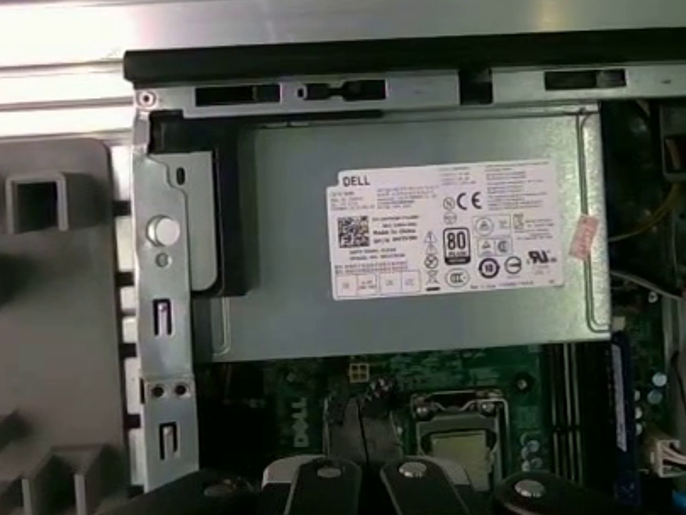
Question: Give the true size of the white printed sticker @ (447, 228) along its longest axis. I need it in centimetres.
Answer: 8 cm

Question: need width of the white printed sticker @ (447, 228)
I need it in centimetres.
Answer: 4 cm

